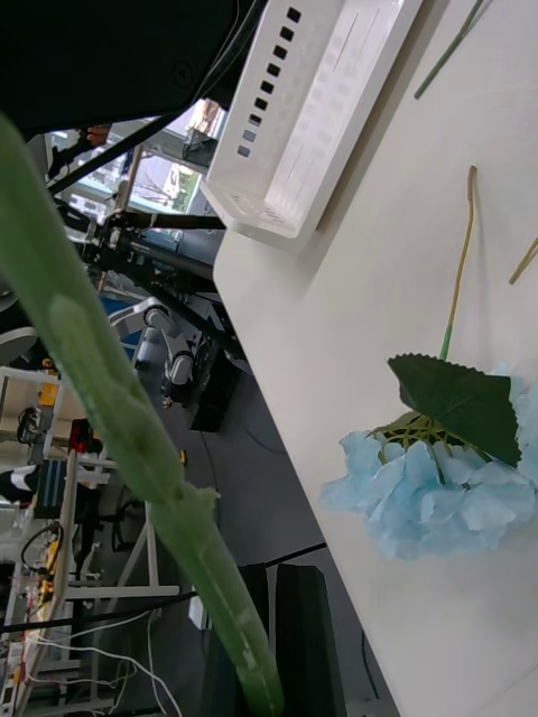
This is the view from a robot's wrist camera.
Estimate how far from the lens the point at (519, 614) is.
27.0 cm
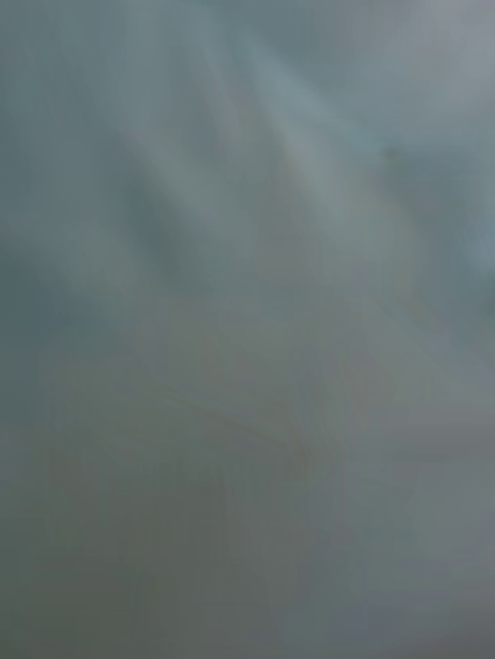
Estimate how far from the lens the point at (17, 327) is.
9.4 cm
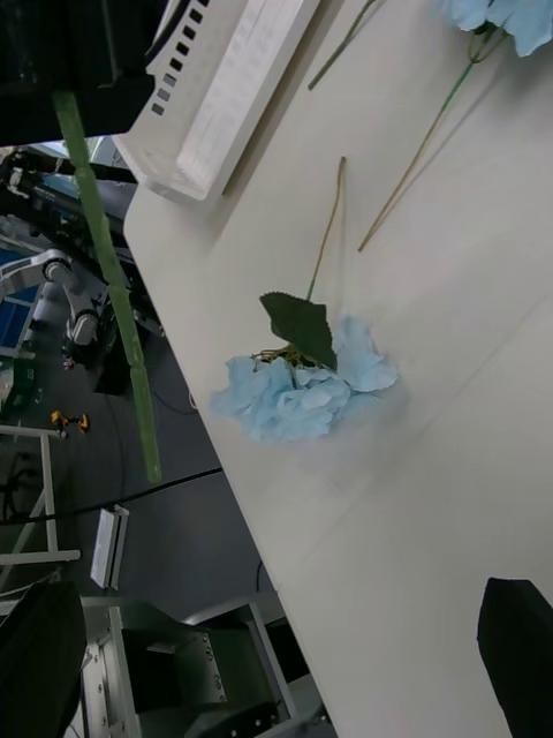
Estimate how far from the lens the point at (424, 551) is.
33.9 cm
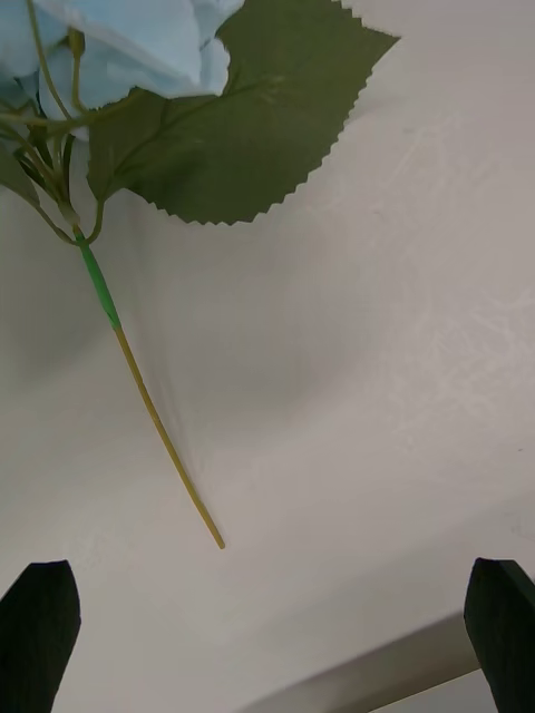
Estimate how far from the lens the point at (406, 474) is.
20.0 cm
